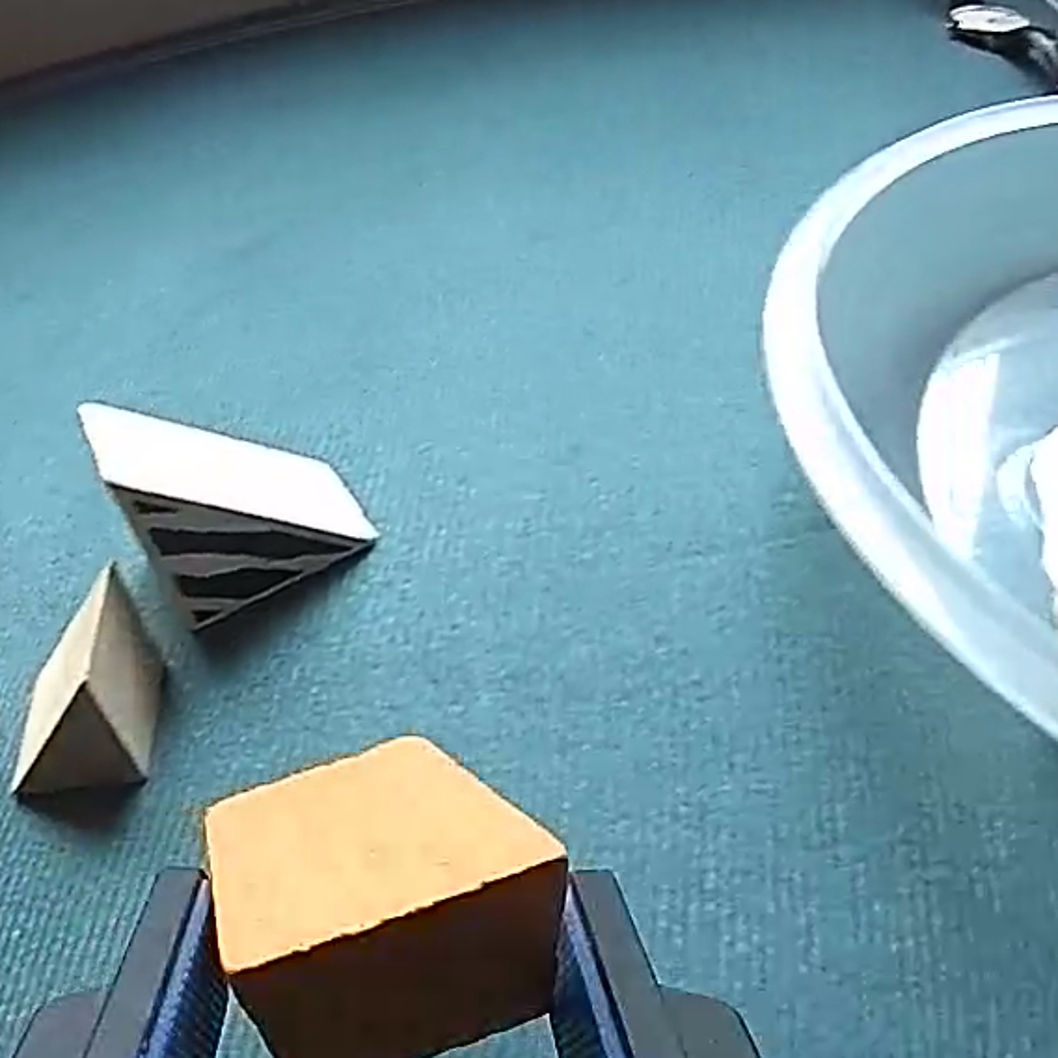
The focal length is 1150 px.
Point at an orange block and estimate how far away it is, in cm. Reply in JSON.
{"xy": [379, 909], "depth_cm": 10.1}
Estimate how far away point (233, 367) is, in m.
0.295
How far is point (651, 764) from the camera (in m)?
0.181
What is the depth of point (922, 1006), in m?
0.141
